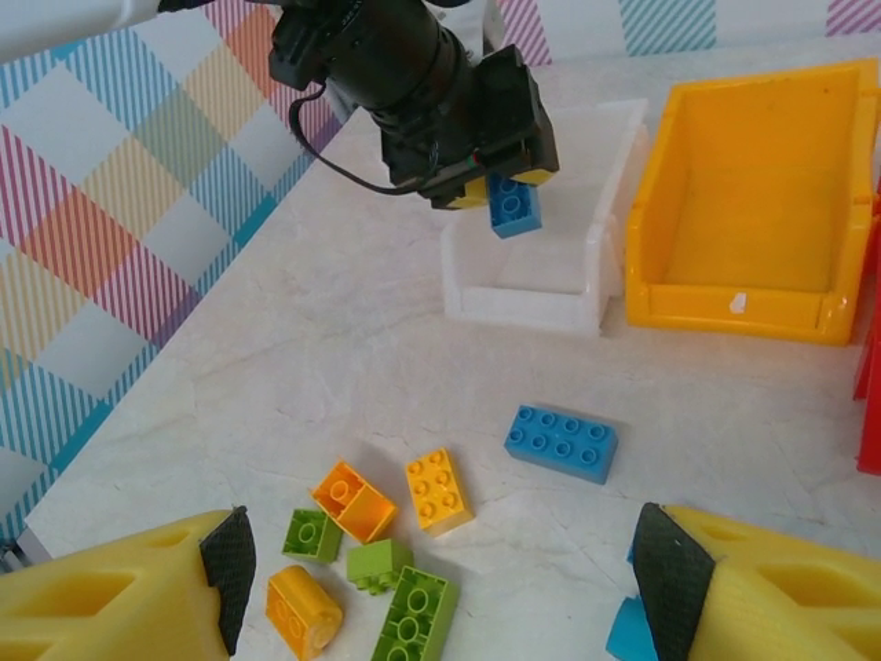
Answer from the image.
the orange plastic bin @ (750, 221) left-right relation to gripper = Right.
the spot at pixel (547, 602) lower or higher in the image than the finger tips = Lower.
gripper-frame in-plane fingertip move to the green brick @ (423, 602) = Left 0.9 centimetres, then down 21.4 centimetres.
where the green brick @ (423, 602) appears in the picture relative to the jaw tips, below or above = Below.
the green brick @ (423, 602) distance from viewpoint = 32.1 centimetres.
